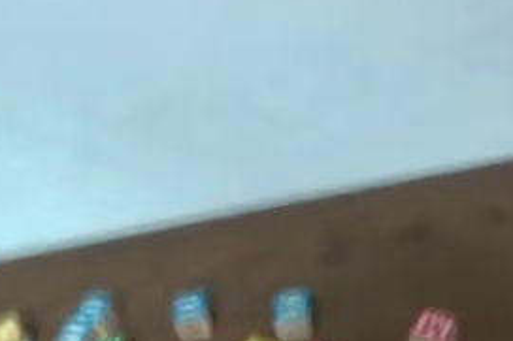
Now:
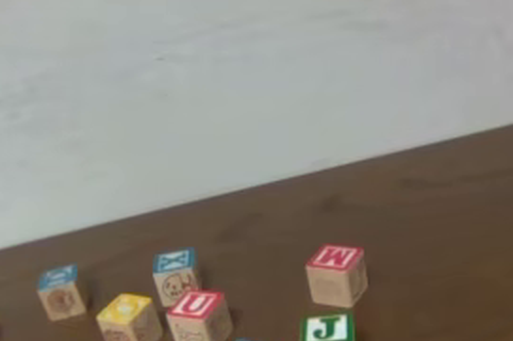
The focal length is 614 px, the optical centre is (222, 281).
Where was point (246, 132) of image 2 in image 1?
[345, 150]
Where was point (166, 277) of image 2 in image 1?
[287, 327]
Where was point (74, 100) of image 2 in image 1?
[189, 124]
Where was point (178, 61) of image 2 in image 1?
[289, 91]
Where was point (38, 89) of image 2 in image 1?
[156, 115]
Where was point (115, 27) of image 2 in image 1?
[232, 63]
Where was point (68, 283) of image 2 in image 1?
[198, 316]
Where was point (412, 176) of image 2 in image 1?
[498, 204]
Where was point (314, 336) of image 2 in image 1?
out of view
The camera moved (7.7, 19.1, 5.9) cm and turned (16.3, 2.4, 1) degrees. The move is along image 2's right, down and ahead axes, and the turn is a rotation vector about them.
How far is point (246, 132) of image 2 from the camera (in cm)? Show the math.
Same point in image 1: (345, 150)
Lens distortion: small
Without the rotation = (345, 150) rotated by (-16.3, -2.4, -1) degrees = (315, 325)
Parallax in y = 325 - 132 = 193 px
Pixels from centre = 325 - 281 = 44 px
Depth = (focal length * move down - pixels from centre * move ahead) / parallax = (614 * 19.1 - 44 * 5.9) / 193 = (11727.4 - 259.6) / 193 = 11467.8 / 193 = 59.4 cm
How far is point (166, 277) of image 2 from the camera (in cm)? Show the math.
Same point in image 1: (287, 327)
Lens distortion: small
Without the rotation = (287, 327) rotated by (-16.3, -2.4, -1) degrees = (267, 510)
Parallax in y = 510 - 277 = 233 px
Pixels from centre = 510 - 281 = 229 px
Depth = (focal length * move down - pixels from centre * move ahead) / parallax = (614 * 19.1 - 229 * 5.9) / 233 = (11727.4 - 1351.1) / 233 = 10376.3 / 233 = 44.5 cm
